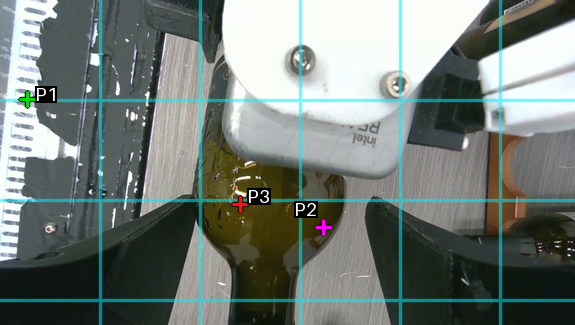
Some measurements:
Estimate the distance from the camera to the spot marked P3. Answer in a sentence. The depth is 107 millimetres.
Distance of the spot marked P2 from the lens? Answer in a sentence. It's 114 millimetres away.
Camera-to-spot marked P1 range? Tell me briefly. 280 millimetres or so.
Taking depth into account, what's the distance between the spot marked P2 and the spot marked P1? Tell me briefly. About 324 millimetres, straight-line.
